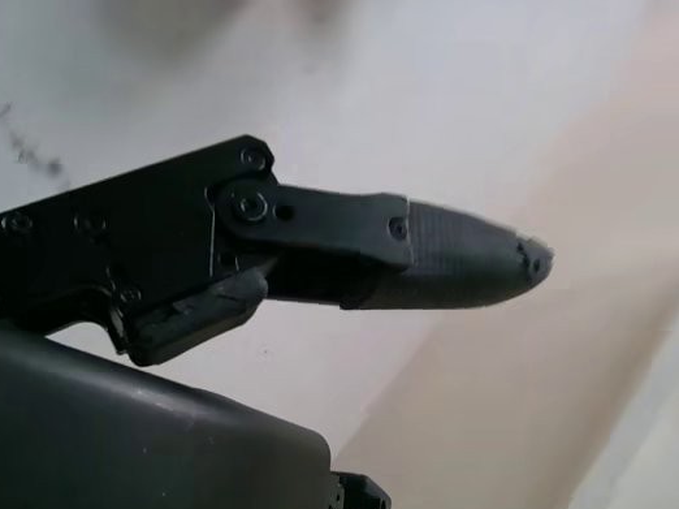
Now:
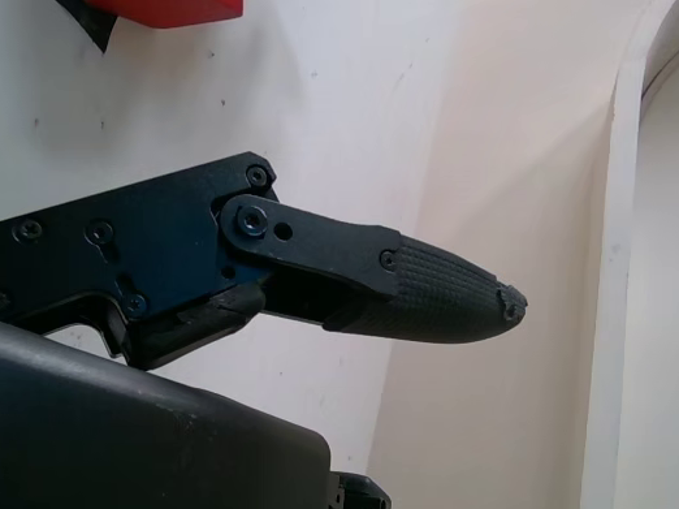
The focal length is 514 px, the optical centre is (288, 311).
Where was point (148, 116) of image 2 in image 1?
[223, 59]
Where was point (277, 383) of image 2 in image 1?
[250, 372]
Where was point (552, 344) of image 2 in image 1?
[542, 462]
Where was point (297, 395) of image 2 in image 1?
[266, 393]
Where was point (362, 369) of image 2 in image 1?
[346, 400]
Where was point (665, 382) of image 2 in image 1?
out of view
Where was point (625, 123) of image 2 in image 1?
out of view
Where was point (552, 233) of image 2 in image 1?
[592, 355]
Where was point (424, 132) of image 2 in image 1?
[512, 204]
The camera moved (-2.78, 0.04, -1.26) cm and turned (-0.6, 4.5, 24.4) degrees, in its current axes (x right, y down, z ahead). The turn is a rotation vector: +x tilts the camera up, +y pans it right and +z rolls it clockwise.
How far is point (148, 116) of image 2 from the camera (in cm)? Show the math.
Same point in image 1: (223, 59)
Lens distortion: small
Corrected for the turn = (223, 59) rotated by (0.6, -4.5, -24.4) degrees = (80, 106)
Shift in x = 80 - 148 = -68 px
Pixels from centre = 80 - 288 = -208 px
Depth = (focal length · move right - pixels from centre · move ahead) / shift = (514 · (-2.78) - (-208) · (-1.26)) / (-68) = (-1428.92 - 262.08) / (-68) = -1691 / (-68) = 24.9 cm
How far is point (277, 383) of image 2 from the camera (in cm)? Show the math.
Same point in image 1: (250, 372)
Lens distortion: small
Corrected for the turn = (250, 372) rotated by (0.6, -4.5, -24.4) degrees = (238, 386)
Shift in x = 238 - 277 = -39 px
Pixels from centre = 238 - 288 = -50 px
Depth = (focal length · move right - pixels from centre · move ahead) / shift = (514 · (-2.78) - (-50) · (-1.26)) / (-39) = (-1428.92 - 63) / (-39) = -1491.92 / (-39) = 38.3 cm
